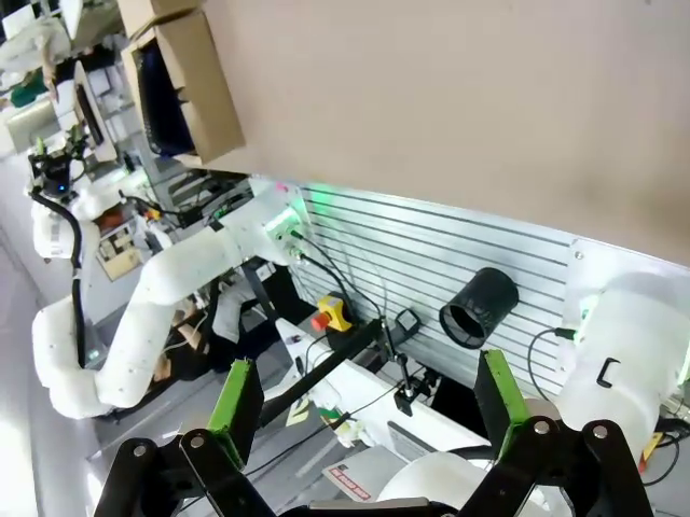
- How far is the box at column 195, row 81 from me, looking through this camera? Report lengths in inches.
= 20.4
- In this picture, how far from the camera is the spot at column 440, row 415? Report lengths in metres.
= 0.747
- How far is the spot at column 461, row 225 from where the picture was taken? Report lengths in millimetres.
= 568
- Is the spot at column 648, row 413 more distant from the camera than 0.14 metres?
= yes
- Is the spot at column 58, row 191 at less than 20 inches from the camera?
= no
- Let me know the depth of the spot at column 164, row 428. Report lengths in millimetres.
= 3375
